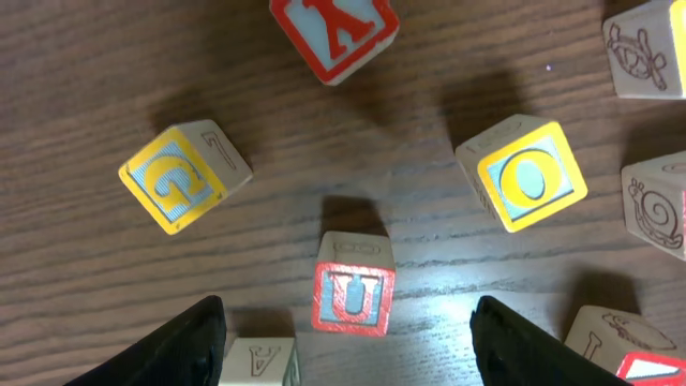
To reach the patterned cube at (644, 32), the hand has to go right.
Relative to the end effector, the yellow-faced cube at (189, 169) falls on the left.
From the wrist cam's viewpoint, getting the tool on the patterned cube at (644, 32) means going up.
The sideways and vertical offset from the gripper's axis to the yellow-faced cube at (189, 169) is 2.1 inches to the left and 1.0 inches up.
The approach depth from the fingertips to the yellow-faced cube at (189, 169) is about 1.6 inches.
